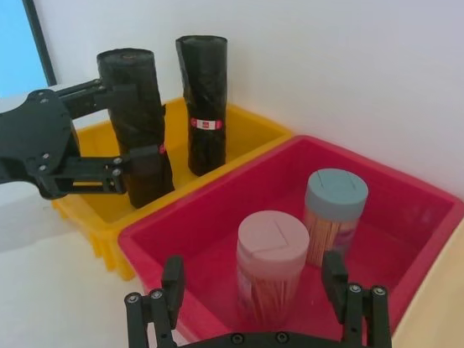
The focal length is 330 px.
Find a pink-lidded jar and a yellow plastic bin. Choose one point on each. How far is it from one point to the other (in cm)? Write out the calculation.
Pink-lidded jar: at (272, 236), depth ≈ 21.9 cm
Yellow plastic bin: at (101, 220), depth ≈ 24.5 cm
Offset in the image plane ≈ 12.5 cm
Depth offset = 24.5 − 21.9 = 2.6 cm
Total distance = √(offset in the image plane² + depth offset²) = √(12.5² + 2.6²) = 12.8 cm
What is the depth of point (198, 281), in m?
0.29
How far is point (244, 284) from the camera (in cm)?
22.9
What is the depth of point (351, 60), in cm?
30.9
